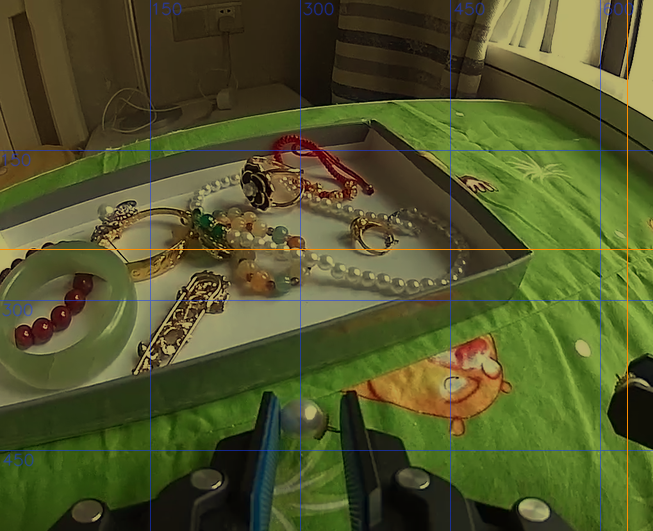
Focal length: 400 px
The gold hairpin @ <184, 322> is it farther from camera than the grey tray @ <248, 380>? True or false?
True
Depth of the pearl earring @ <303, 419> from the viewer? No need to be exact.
Approximately 5 in
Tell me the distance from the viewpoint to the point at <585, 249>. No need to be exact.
Approximately 9 in
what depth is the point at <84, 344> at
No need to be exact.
Approximately 5 in
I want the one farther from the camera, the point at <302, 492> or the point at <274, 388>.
The point at <274, 388>
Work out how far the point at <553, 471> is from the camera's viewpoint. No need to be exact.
Approximately 5 in
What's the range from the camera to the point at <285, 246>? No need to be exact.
Approximately 8 in
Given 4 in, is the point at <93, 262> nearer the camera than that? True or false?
False
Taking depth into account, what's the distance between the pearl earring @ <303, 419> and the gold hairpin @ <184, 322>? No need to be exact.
Approximately 3 in
